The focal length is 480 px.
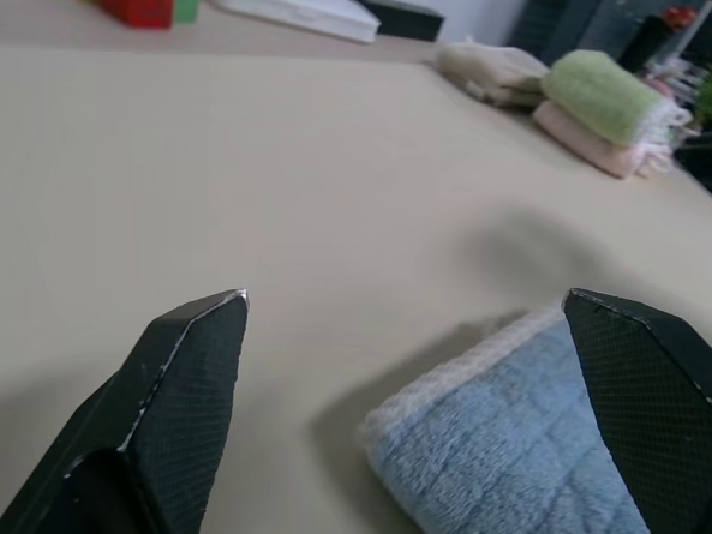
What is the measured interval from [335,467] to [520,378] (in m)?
0.07

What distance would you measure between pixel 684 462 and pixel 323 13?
57.7 cm

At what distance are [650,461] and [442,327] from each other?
133 millimetres

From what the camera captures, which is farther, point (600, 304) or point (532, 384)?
point (532, 384)

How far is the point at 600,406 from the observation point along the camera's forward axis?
0.09 meters

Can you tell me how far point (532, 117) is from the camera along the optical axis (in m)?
0.58

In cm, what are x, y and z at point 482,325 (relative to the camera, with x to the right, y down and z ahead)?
(5.7, 2.7, 21.3)

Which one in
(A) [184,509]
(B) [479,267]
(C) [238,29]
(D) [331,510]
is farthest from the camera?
(C) [238,29]

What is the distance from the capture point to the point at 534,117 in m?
0.53

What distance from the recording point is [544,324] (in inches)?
7.85

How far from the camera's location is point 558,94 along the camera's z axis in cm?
50.1

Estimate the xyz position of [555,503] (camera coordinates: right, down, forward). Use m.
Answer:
(0.057, 0.068, 0.135)

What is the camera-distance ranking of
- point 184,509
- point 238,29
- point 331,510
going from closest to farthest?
1. point 184,509
2. point 331,510
3. point 238,29

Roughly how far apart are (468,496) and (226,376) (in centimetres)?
8.1

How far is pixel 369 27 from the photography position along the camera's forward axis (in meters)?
0.57

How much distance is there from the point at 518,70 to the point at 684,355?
572mm

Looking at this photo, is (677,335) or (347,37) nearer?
(677,335)

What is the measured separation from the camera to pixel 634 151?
481 millimetres

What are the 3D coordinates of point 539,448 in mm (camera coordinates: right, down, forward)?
(57, 57, 146)

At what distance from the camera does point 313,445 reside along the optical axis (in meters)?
0.14

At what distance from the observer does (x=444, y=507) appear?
125 millimetres

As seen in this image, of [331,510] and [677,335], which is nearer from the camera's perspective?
[677,335]

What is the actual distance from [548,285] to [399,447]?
16.8 cm
